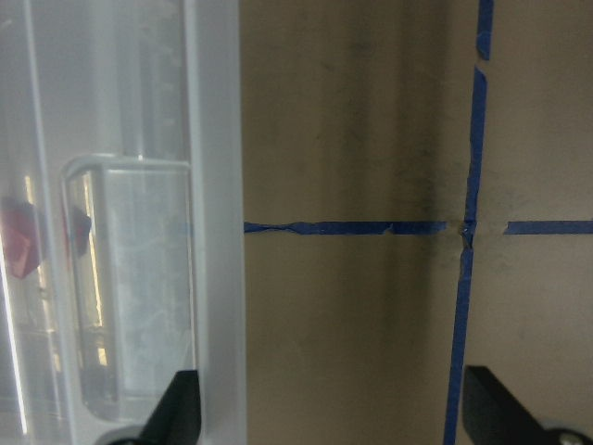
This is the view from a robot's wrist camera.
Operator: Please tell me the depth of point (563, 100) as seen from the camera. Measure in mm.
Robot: Approximately 305 millimetres.
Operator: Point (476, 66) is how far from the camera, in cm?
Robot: 29.9 centimetres.
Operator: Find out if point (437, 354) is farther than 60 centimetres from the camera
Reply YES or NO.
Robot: NO.
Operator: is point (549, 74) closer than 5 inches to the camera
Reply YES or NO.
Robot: NO.
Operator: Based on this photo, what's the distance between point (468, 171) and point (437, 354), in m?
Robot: The distance is about 0.146 metres.
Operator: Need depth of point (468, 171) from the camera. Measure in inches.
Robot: Looks like 12.3 inches.
